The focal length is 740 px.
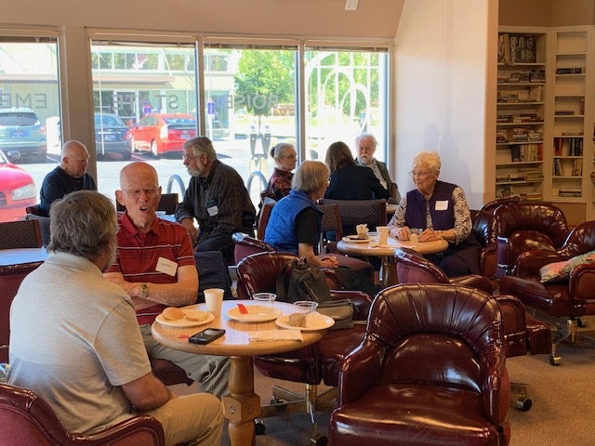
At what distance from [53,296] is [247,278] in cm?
160

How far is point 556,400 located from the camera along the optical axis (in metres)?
4.42

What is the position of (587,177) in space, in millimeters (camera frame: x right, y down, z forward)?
(3741, -595, 9578)

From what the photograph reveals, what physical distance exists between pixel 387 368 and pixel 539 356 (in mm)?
2363

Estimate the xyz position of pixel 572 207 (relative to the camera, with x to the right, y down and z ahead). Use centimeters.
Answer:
(359, -20, 969)

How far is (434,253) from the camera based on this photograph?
541cm

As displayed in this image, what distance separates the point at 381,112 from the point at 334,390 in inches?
220

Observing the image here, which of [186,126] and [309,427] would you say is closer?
[309,427]

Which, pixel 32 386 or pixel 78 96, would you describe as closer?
pixel 32 386

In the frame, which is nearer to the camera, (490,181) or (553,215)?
(553,215)

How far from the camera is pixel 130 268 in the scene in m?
3.62

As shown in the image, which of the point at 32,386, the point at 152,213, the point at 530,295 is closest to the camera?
the point at 32,386

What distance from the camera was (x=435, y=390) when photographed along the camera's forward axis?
10.5 ft

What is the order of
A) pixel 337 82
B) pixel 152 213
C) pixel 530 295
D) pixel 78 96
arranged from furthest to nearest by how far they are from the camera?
pixel 337 82 → pixel 78 96 → pixel 530 295 → pixel 152 213

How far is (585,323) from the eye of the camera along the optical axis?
5.99 meters

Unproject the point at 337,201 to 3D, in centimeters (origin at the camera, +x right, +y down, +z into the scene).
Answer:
(35, -19, 658)

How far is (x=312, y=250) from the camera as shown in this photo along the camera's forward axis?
4.87 m

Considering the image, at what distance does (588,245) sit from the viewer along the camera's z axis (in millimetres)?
5473

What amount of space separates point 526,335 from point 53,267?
279 centimetres

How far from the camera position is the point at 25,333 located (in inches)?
94.7

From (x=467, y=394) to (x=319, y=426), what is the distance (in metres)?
1.11

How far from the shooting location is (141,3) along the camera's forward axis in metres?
7.40

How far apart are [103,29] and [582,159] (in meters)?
6.12
